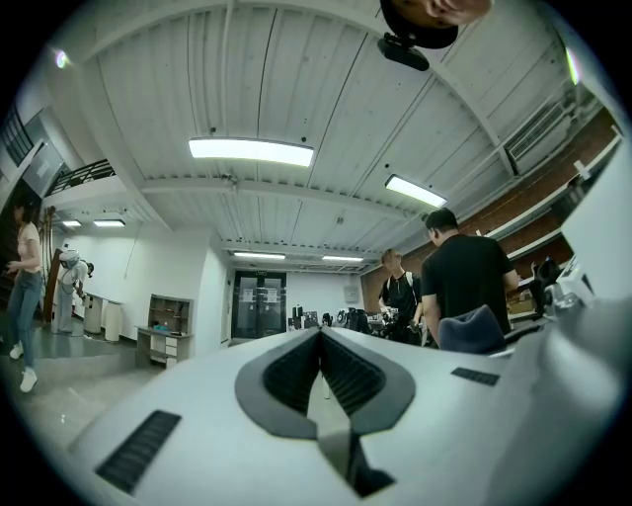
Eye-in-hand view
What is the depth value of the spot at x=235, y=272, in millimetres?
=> 4775 mm.
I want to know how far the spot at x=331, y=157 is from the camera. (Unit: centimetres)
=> 167.7 cm.
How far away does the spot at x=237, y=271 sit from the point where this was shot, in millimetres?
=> 4810 mm.
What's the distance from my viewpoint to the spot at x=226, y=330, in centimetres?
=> 383.9 cm.
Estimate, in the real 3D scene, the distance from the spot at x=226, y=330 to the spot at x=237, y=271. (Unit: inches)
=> 78.6 in.
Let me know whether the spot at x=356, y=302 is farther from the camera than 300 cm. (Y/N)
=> Y.
